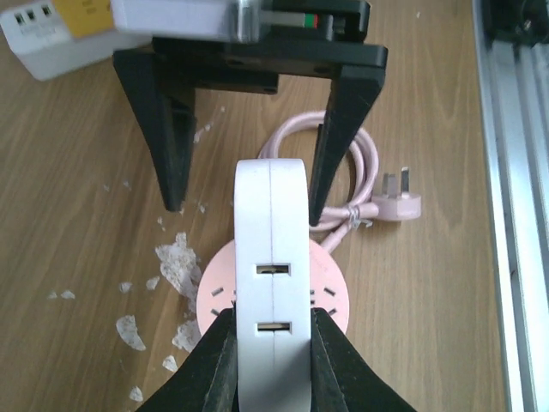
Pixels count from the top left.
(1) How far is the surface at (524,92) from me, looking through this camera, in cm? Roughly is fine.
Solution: 34 centimeters.
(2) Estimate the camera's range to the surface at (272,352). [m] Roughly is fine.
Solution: Around 0.07 meters.
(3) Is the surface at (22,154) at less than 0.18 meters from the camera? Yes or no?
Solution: No
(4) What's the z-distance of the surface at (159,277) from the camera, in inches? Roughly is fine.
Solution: About 10 inches.
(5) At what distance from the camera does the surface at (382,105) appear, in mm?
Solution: Estimated at 316 millimeters.
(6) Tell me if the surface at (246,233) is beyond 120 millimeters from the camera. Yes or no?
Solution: No
